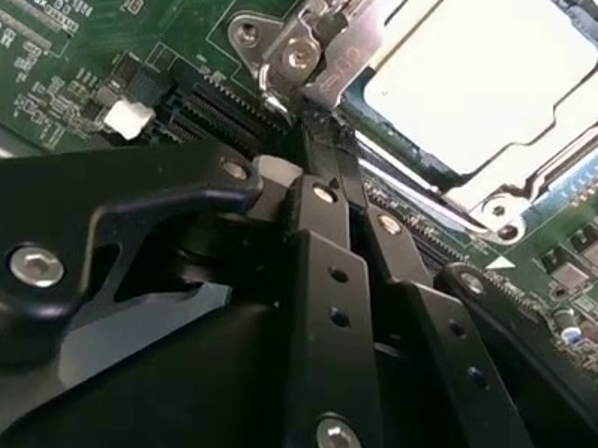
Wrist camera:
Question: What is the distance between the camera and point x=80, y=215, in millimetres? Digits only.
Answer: 81

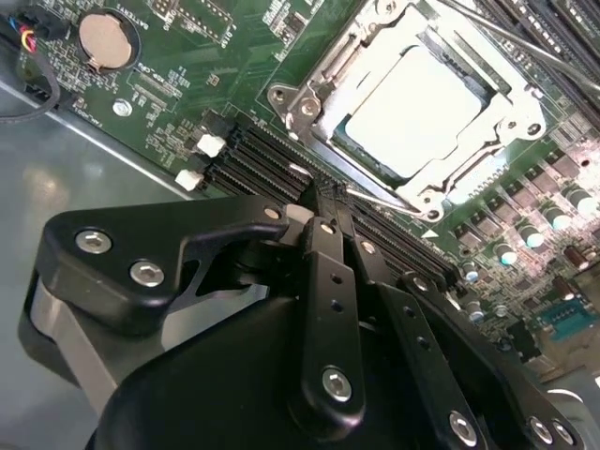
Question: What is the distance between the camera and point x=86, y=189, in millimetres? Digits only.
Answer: 156

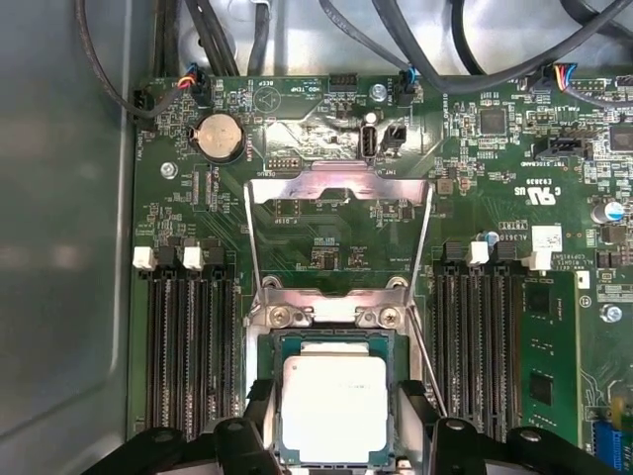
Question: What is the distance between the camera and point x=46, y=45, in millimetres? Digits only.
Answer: 125

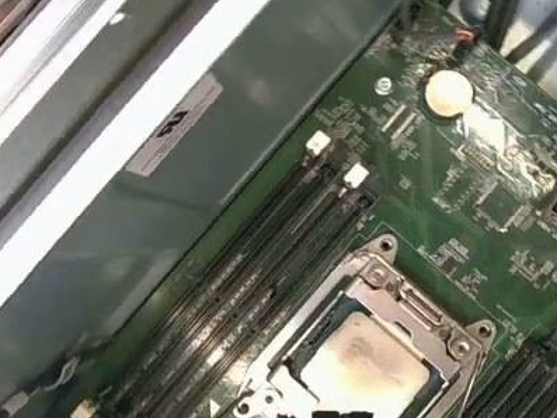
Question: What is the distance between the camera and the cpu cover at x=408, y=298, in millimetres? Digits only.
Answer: 231

